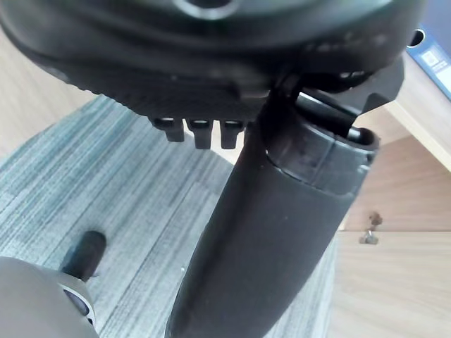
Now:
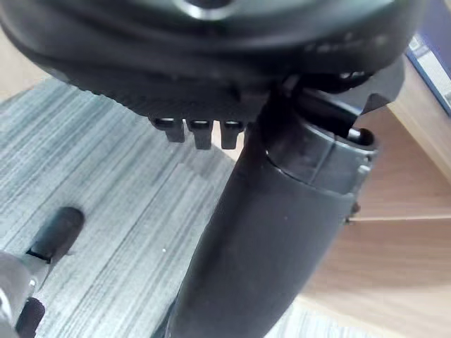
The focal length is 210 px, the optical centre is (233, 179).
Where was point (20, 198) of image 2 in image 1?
[49, 226]
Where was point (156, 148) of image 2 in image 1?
[173, 169]
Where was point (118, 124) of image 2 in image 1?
[136, 149]
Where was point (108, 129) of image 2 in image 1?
[127, 154]
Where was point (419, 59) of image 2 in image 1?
[436, 74]
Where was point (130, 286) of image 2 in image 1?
[151, 306]
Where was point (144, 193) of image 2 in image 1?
[162, 214]
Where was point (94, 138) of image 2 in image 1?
[115, 164]
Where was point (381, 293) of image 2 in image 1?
[407, 313]
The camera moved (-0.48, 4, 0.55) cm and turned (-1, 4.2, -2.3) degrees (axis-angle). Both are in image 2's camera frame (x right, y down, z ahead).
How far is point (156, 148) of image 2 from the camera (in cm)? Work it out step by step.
Same point in image 1: (173, 169)
Lens distortion: small
Without the rotation = (173, 169) rotated by (1, -4.2, 2.3) degrees = (156, 162)
Disparity in y = 162 - 148 = 14 px
Pixels from centre = 162 - 179 = -17 px
Depth = (focal length · move down - pixels from centre · move ahead) / disparity = (210 · 4 - (-17) · 0.55) / 14 = (840 - (-9.35)) / 14 = 849.35 / 14 = 60.7 cm
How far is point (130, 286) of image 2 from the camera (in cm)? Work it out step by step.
Same point in image 1: (151, 306)
Lens distortion: small
Without the rotation = (151, 306) rotated by (1, -4.2, 2.3) degrees = (129, 301)
Disparity in y = 301 - 286 = 15 px
Pixels from centre = 301 - 179 = 122 px
Depth = (focal length · move down - pixels from centre · move ahead) / disparity = (210 · 4 - 122 · 0.55) / 15 = (840 - 67.1) / 15 = 772.9 / 15 = 51.5 cm
